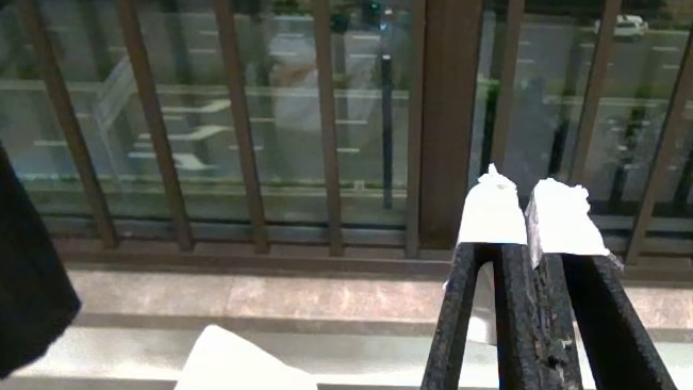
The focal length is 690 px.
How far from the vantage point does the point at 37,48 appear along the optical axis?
3.293ft

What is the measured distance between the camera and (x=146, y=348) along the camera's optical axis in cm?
126.4

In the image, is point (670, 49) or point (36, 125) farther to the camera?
point (36, 125)

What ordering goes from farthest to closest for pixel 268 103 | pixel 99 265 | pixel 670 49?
pixel 99 265 > pixel 268 103 > pixel 670 49

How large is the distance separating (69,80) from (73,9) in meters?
0.117

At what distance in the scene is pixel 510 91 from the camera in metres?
0.936

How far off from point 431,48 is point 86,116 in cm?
51.8

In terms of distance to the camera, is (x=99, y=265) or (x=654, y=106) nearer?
(x=654, y=106)

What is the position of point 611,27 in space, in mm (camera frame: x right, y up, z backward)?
(342, 218, -856)

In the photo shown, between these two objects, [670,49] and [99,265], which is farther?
[99,265]

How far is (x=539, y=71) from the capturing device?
0.932m

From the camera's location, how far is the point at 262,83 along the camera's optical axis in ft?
3.336

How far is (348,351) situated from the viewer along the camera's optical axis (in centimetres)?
121.8

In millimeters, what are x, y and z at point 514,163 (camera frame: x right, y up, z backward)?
(261, 49, -1040)

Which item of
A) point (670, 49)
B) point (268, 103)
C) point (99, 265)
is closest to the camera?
point (670, 49)

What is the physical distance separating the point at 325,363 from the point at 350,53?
568 millimetres

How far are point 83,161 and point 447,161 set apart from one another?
0.547m

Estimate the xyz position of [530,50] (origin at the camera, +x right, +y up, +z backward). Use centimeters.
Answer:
(25.0, 19.5, -91.2)

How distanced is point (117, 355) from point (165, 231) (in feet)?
0.838

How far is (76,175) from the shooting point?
116.9 centimetres

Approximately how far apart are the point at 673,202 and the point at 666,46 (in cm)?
29.2

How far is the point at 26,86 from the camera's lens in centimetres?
106.4

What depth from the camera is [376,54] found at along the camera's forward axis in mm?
963
